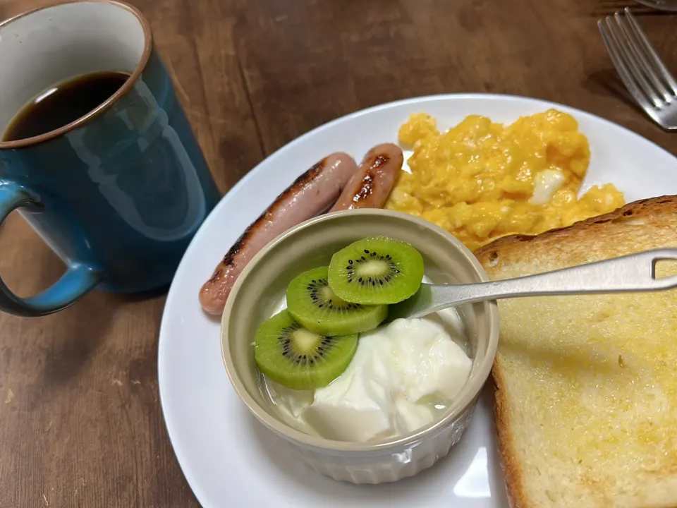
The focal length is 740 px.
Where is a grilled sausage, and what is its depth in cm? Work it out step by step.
Position in the image: (278, 221)
Edges: (199, 300), (349, 155)
Size in pixels = √((349 - 199)² + (300 - 155)²) = 209 px
Physical size ≈ 9.3 cm
Distance from the camera = focal length × physical size / size in pixels = 740 × 9.3 / 209 = 32.9 cm
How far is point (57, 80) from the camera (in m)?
0.34
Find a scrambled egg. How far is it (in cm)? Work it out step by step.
Position in the image: (498, 177)
Edges: (400, 175), (623, 196)
Size in pixels = √((623 - 400)² + (196 - 175)²) = 224 px
Physical size ≈ 10.3 cm
Distance from the camera = focal length × physical size / size in pixels = 740 × 10.3 / 224 = 34.0 cm
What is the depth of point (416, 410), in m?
0.25
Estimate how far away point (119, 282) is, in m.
0.34
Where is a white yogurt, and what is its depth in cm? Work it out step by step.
Position in the image: (386, 382)
Edges: (300, 423), (462, 341)
Size in pixels = √((462 - 300)² + (423 - 341)²) = 182 px
Physical size ≈ 6.3 cm
Distance from the camera = focal length × physical size / size in pixels = 740 × 6.3 / 182 = 25.6 cm
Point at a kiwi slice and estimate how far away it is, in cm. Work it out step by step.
Position in the image: (300, 353)
Edges: (254, 343), (349, 363)
Size in pixels = √((349 - 254)² + (363 - 343)²) = 97 px
Physical size ≈ 3.5 cm
Distance from the camera = focal length × physical size / size in pixels = 740 × 3.5 / 97 = 26.7 cm
